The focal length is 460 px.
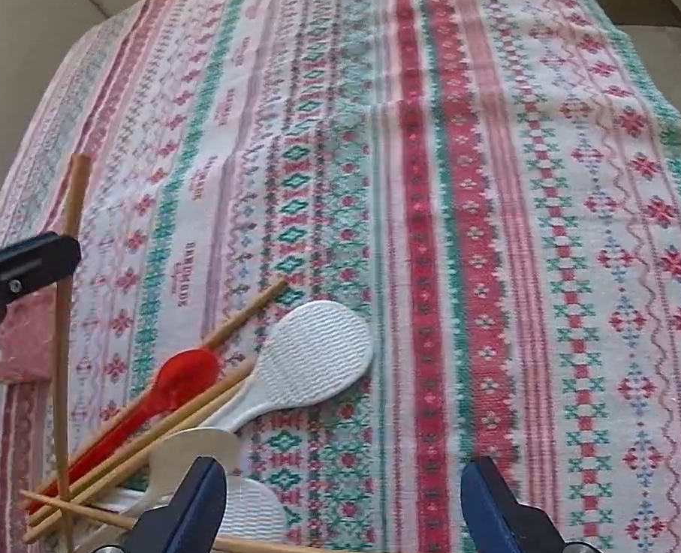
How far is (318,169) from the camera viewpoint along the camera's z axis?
0.263 metres

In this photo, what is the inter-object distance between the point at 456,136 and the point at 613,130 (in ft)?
0.295

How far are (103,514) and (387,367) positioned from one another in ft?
0.585

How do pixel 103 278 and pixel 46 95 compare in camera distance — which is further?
pixel 46 95

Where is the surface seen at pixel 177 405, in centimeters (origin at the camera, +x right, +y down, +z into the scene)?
(-8.6, 6.6, 22.5)

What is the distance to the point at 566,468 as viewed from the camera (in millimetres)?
162

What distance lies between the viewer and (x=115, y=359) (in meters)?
0.259

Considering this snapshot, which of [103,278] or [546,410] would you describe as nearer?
[546,410]

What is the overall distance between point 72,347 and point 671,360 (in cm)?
35.0

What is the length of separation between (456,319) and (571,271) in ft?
0.195

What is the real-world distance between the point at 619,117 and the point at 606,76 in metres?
0.043

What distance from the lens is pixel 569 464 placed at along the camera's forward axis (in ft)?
0.532

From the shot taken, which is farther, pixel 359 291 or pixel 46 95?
pixel 46 95

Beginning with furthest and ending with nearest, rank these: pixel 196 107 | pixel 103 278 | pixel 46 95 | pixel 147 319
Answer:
pixel 46 95 → pixel 196 107 → pixel 103 278 → pixel 147 319

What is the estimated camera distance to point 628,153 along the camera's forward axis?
20.6cm

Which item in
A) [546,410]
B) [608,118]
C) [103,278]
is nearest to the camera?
[546,410]

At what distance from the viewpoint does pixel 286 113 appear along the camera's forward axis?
0.990 ft

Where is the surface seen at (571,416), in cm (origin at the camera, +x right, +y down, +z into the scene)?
(9.8, 5.6, 17.0)

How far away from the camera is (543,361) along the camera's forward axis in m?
0.183

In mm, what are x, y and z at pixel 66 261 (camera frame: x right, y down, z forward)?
(-115, -10, 170)

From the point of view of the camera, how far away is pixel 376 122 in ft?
0.851

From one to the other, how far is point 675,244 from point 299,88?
0.257 m

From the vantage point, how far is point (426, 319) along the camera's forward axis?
207 mm
